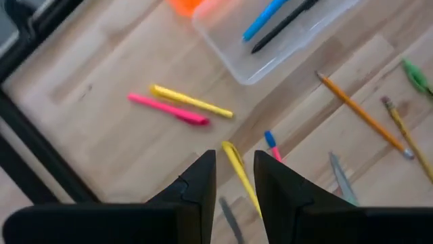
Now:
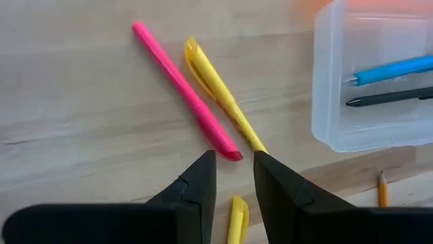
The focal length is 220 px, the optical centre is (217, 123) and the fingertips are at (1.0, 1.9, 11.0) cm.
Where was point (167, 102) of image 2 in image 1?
[160, 117]
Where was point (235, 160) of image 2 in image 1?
[207, 123]
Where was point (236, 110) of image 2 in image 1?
[191, 100]
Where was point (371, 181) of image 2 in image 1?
[314, 81]
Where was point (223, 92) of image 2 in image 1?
[180, 97]
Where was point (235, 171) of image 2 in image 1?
[213, 130]
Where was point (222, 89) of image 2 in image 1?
[178, 97]
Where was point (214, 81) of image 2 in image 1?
[173, 95]
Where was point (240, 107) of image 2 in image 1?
[193, 98]
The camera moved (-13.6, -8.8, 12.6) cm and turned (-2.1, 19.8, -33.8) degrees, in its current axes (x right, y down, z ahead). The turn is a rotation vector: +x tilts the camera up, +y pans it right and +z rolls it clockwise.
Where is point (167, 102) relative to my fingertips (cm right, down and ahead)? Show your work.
Same point in image 1: (160, 117)
Lens distortion: small
Corrected for the turn = (160, 117) rotated by (2.1, -19.8, 33.8) degrees = (90, 48)
Parallax in x = 90 - 167 = -77 px
Pixels from centre = 90 - 217 = -127 px
Depth = (focal length × move right - pixels from centre × move ahead) / parallax = (220 × (-13.6) - (-127) × 12.6) / (-77) = (-2992 - (-1600.2)) / (-77) = -1391.8 / (-77) = 18.1 cm
Right of the camera = (x - centre x) × depth / focal length = (167 - 217) × 18.1 / 220 = -4.1 cm
Down from the camera = (y - centre y) × depth / focal length = (102 - 123) × 18.1 / 220 = -1.7 cm
From the fingertips = (right, down, depth) - fingertips = (-4.1, -1.7, 18.1) - (1.0, 1.9, 11.0) = (-5.1, -3.6, 7.1) cm
Between the fingers? no
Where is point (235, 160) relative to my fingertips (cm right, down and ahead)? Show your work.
Same point in image 1: (207, 123)
Lens distortion: small
Corrected for the turn = (207, 123) rotated by (2.1, -19.8, 33.8) degrees = (135, 86)
Parallax in x = 135 - 235 = -100 px
Pixels from centre = 135 - 217 = -82 px
Depth = (focal length × move right - pixels from centre × move ahead) / parallax = (220 × (-13.6) - (-82) × 12.6) / (-100) = (-2992 - (-1033.2)) / (-100) = -1958.8 / (-100) = 19.6 cm
Right of the camera = (x - centre x) × depth / focal length = (235 - 217) × 19.6 / 220 = 1.6 cm
Down from the camera = (y - centre y) × depth / focal length = (160 - 123) × 19.6 / 220 = 3.3 cm
From the fingertips = (right, down, depth) - fingertips = (1.6, 3.3, 19.6) - (1.0, 1.9, 11.0) = (0.6, 1.4, 8.6) cm
Between the fingers? no
